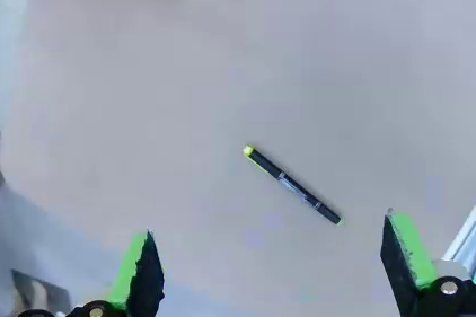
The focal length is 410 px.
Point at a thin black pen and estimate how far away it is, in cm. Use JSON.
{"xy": [291, 185], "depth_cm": 42.9}
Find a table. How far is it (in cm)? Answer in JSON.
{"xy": [222, 36], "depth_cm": 42.4}
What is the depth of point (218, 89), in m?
0.436
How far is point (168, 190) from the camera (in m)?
0.473
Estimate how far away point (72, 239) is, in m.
1.610
